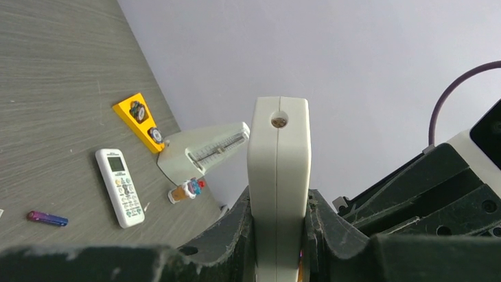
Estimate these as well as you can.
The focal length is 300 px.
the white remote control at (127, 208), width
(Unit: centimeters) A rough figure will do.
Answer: 4 cm
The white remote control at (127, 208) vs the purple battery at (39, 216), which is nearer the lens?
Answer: the purple battery
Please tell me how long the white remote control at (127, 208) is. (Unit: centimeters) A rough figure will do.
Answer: 13 cm
